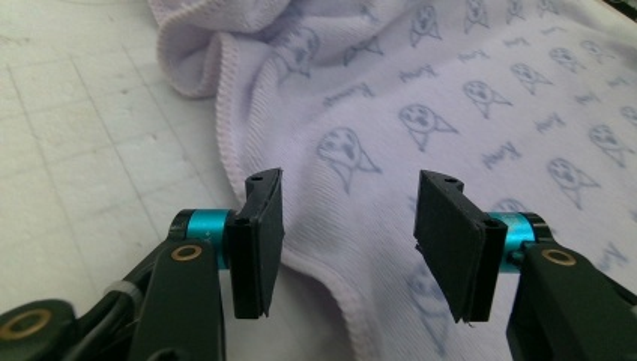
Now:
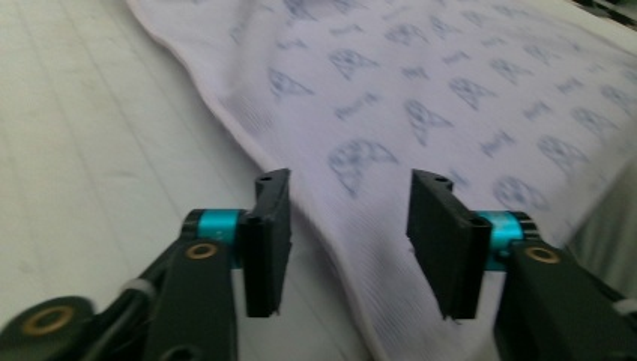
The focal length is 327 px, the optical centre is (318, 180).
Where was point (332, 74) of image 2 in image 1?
hidden
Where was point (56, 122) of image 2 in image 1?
hidden
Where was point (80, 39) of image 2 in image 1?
[108, 138]
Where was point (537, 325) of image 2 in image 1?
on the gripper
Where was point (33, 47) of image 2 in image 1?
[43, 160]
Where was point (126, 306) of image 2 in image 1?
on the gripper
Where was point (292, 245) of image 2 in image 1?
on the gripper
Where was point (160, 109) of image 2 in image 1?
hidden
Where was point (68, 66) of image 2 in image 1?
[97, 198]
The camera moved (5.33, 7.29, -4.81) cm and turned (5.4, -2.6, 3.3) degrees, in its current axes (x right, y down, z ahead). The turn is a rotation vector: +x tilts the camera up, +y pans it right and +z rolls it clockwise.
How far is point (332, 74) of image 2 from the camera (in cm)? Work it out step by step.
Same point in image 1: hidden, so can't triangulate
Estimated depth: about 18.2 cm
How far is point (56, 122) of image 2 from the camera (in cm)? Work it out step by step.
Same point in image 1: hidden, so can't triangulate
Estimated depth: about 13.1 cm
